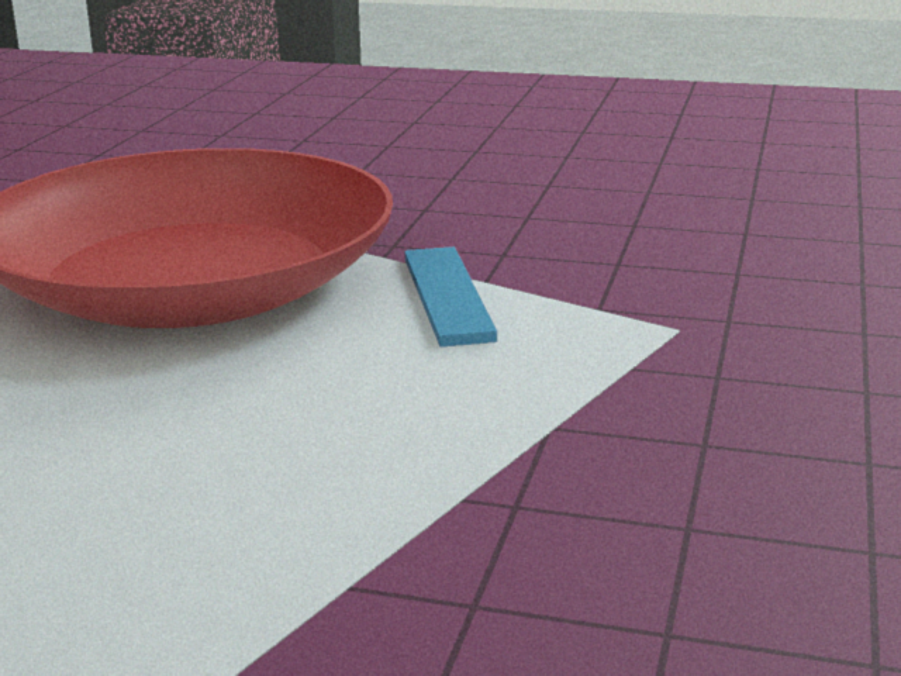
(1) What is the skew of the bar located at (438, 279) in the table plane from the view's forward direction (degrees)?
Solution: 10
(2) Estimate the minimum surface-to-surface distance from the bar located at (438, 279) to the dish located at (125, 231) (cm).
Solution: 1.5
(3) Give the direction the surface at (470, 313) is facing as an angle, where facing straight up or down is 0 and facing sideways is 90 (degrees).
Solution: 0
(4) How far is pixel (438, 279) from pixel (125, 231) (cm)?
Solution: 13.1
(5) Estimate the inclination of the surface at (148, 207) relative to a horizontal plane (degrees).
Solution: 36
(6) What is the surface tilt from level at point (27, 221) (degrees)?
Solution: 45
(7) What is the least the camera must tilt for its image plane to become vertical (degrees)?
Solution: 24
